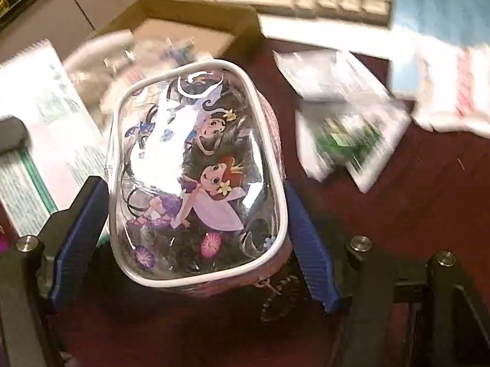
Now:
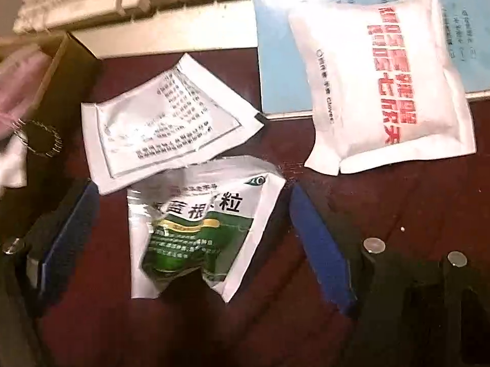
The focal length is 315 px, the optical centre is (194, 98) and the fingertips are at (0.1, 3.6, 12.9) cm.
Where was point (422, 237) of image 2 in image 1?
[468, 172]
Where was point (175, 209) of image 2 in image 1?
[338, 124]
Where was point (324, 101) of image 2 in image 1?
[426, 90]
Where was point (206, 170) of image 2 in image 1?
[356, 109]
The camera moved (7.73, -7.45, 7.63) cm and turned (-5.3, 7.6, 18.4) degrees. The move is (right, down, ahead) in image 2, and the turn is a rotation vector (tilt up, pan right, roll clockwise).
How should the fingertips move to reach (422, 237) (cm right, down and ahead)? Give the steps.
Match in image 1: (468, 172)
Lens distortion: too large to triangulate
Estimated depth ≈ 8.8 cm
Right of the camera ≈ 8.7 cm
Down from the camera ≈ 5.3 cm
From the fingertips = (right, down, depth) − fingertips = (8.7, 5.3, 8.8) − (0.1, 3.6, 12.9) = (8.6, 1.7, -4.1) cm
Between the fingers? no
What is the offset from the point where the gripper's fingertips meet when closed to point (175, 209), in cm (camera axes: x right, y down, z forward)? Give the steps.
Match in image 1: (338, 124)
Lens distortion: large, but it has little effect on this depth
Corrected for the turn = (338, 124) rotated by (5.3, -7.6, -18.4) degrees = (287, 57)
Parallax in y = 57 − 209 = -152 px
Pixels from centre = 57 − 98 = -41 px
Depth = (focal length × move down − pixels from centre × move ahead) ÷ parallax = (315 × (-7.45) − (-41) × 7.63) ÷ (-152) = (-2346.75 − (-312.83)) ÷ (-152) = -2033.92 ÷ (-152) = 13.4 cm
Right of the camera ≈ -0.8 cm
Down from the camera ≈ 5.0 cm
From the fingertips = (right, down, depth) − fingertips = (-0.8, 5.0, 13.4) − (0.1, 3.6, 12.9) = (-0.9, 1.4, 0.5) cm
Between the fingers? maybe
